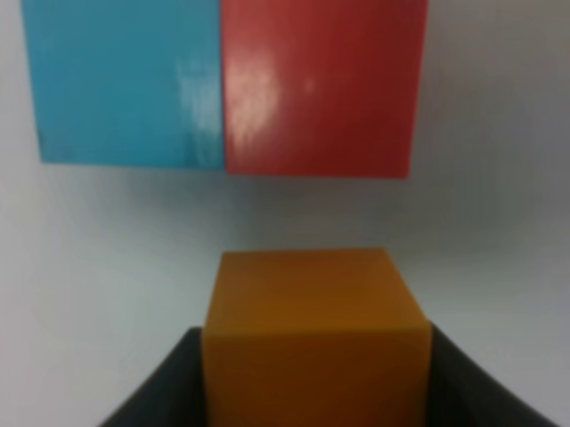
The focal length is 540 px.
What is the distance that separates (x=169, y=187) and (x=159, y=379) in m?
0.08

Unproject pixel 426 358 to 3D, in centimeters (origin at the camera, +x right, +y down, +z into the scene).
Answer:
(2.5, 2.6, 9.9)

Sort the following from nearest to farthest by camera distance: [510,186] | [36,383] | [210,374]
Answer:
[210,374] < [510,186] < [36,383]

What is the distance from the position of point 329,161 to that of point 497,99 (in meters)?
0.06

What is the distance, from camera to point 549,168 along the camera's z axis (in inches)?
6.13

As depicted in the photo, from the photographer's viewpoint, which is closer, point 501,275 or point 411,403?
point 411,403

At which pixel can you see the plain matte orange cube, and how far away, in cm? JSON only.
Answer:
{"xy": [312, 334], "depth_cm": 9.6}

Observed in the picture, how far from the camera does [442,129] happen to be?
154mm

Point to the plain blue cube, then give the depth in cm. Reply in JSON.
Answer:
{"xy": [126, 80], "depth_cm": 11.3}

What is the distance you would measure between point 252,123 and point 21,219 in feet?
0.32

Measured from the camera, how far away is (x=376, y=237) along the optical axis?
166 mm

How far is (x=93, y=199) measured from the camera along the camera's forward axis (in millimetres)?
167

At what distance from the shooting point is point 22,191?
16.8 centimetres

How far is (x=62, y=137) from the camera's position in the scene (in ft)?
0.38

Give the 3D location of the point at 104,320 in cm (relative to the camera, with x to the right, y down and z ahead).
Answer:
(-6.0, 3.5, 18.1)

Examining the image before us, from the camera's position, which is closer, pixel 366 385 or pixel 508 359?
pixel 366 385

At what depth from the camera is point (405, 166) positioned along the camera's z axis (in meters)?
0.12

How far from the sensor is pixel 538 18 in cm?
14.3

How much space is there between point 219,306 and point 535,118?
0.341 feet
